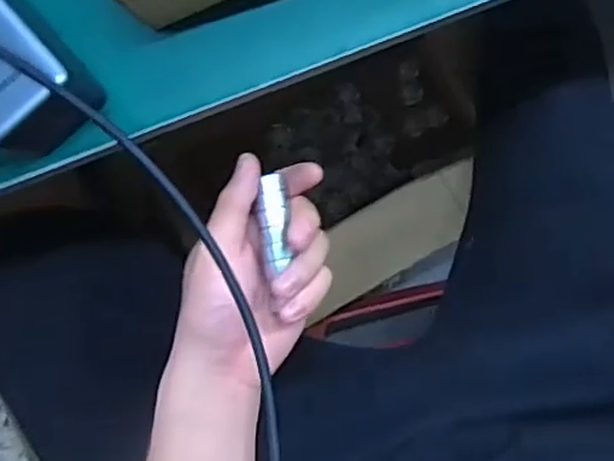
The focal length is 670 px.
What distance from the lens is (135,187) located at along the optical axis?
3.255 ft

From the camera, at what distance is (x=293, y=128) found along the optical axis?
3.634ft

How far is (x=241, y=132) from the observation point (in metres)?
1.126

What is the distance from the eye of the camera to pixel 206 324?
403 millimetres

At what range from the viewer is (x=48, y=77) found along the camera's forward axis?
33.7cm

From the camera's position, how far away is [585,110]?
23.07 inches

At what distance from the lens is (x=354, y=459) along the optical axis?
460 mm
